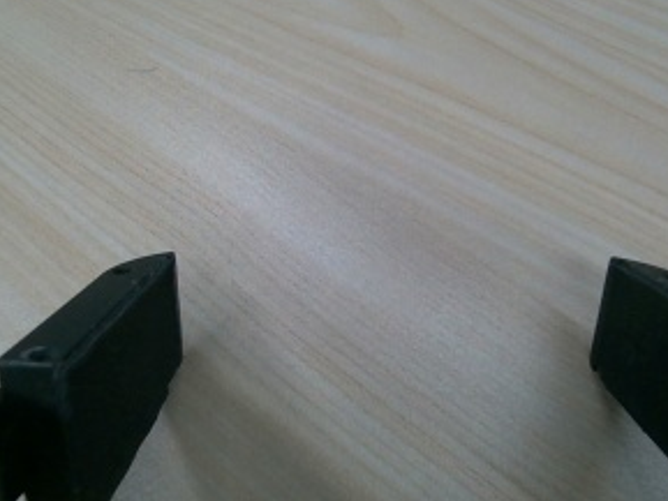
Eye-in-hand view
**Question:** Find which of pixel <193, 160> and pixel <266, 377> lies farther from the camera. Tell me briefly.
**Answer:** Between pixel <193, 160> and pixel <266, 377>, the object deeper in the scene is pixel <193, 160>.

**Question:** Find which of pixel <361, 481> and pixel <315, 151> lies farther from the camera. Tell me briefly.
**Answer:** Between pixel <361, 481> and pixel <315, 151>, the object deeper in the scene is pixel <315, 151>.

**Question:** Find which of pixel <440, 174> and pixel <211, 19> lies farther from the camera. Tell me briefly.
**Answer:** Between pixel <440, 174> and pixel <211, 19>, the object deeper in the scene is pixel <211, 19>.

